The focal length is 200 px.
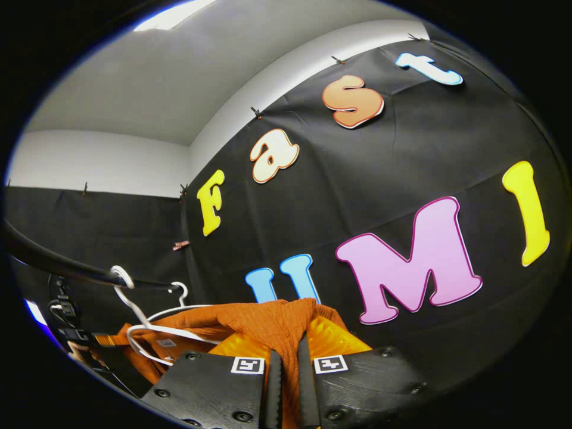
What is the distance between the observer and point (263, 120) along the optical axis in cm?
77.2

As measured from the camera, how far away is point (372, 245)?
41.4 centimetres

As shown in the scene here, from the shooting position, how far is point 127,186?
4.560 feet

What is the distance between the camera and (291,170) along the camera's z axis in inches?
24.35

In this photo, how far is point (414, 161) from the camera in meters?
0.373

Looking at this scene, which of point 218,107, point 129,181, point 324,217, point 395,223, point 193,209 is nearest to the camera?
point 395,223

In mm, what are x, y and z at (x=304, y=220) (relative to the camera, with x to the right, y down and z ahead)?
(55, 21, 555)

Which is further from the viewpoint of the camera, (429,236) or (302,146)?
(302,146)

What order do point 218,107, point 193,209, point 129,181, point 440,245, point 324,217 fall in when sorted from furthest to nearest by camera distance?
point 218,107 > point 129,181 > point 193,209 > point 324,217 > point 440,245

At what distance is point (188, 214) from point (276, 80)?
4.968 ft

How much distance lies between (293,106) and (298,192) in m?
0.430

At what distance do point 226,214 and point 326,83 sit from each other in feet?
2.513

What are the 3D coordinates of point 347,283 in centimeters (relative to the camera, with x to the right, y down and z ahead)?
(15.9, 20.2, 44.1)

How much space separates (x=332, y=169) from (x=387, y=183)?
0.169m

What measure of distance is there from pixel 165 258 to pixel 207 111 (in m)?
1.969

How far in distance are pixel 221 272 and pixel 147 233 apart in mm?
560

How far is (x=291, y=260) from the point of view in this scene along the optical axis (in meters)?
0.563

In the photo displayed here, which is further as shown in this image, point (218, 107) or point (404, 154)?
point (218, 107)

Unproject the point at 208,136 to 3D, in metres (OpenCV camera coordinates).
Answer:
(-0.894, -1.031, 1.891)

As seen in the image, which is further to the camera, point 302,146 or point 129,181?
point 129,181

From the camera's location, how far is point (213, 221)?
871mm

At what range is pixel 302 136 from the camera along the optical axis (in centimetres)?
61.2

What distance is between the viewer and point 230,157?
876 millimetres
